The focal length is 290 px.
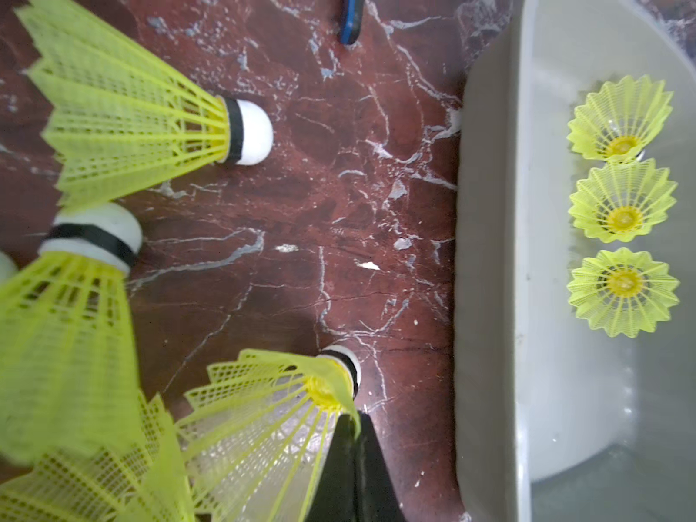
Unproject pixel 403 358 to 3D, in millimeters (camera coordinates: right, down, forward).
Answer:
(35, 57, 181)

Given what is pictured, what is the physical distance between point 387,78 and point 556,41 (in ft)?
0.449

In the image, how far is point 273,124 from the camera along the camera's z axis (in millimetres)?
154

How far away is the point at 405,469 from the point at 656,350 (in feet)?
0.895

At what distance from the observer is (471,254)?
0.173 meters

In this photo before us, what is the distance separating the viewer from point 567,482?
23.5cm

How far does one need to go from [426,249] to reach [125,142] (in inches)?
6.28

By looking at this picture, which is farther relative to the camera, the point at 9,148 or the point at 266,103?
the point at 266,103

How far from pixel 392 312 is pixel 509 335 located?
6.5 cm

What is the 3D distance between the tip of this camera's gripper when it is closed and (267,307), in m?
0.074

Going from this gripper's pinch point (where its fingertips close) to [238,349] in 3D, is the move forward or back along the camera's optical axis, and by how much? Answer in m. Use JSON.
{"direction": "forward", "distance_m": 0.047}

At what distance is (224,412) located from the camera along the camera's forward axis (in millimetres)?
137

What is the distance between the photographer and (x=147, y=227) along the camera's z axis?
0.129 m

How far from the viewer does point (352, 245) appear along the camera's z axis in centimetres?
17.0

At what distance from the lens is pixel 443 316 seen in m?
0.195

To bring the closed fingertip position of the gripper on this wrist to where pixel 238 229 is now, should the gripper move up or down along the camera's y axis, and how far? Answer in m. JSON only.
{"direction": "up", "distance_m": 0.065}

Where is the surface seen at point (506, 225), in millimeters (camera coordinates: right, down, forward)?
(77, -16, 141)

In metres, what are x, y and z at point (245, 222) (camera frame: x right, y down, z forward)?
(-0.051, -0.018, 0.146)

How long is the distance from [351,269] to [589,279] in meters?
0.223

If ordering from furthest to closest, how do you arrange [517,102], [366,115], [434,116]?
[434,116]
[366,115]
[517,102]

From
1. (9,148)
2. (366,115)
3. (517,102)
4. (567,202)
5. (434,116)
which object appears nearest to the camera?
(9,148)

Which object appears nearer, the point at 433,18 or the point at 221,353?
the point at 221,353

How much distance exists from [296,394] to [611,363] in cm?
30.8

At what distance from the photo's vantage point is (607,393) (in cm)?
27.0

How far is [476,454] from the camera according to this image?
163mm

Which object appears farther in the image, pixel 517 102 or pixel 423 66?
pixel 423 66

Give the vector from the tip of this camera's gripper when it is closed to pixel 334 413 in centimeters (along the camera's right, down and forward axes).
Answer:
(-0.9, 2.3, 5.4)
